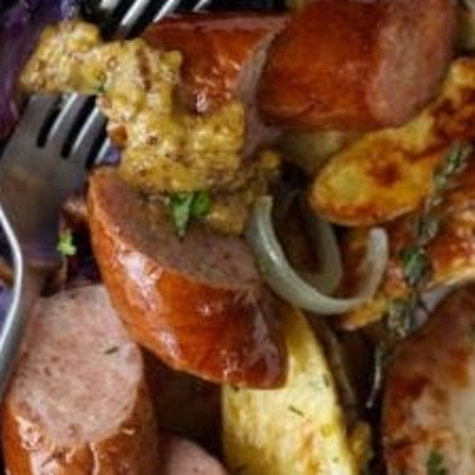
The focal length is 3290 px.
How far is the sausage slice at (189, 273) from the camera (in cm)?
64.6
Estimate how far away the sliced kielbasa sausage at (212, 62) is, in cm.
64.7
